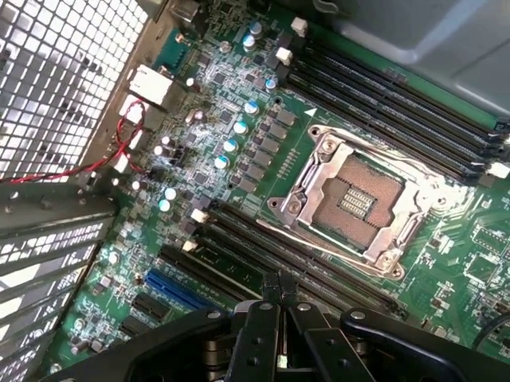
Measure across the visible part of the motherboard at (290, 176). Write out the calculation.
Actual span ~ 25.2 cm
Edges: (112, 188), (500, 164)
Apparent span = sqrt((500 - 112)**2 + (188 - 164)**2) = 389 px
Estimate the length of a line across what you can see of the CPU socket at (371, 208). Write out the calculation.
Actual span ~ 8.3 cm
Edges: (298, 176), (417, 228)
Apparent span = sqrt((417 - 298)**2 + (228 - 176)**2) = 130 px
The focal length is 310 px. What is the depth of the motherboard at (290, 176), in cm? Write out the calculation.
Depth = focal length * actual span / apparent span = 310 * 25.2 / 389 = 20.1 cm
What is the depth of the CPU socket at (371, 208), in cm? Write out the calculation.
Depth = focal length * actual span / apparent span = 310 * 8.3 / 130 = 19.8 cm
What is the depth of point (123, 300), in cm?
23.0
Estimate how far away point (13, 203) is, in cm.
15.6
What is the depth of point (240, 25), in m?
0.213
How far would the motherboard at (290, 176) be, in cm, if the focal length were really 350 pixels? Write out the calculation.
Depth = focal length * actual span / apparent span = 350 * 25.2 / 389 = 22.7 cm
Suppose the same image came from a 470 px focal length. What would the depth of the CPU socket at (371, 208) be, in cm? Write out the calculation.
Depth = focal length * actual span / apparent span = 470 * 8.3 / 130 = 30.0 cm
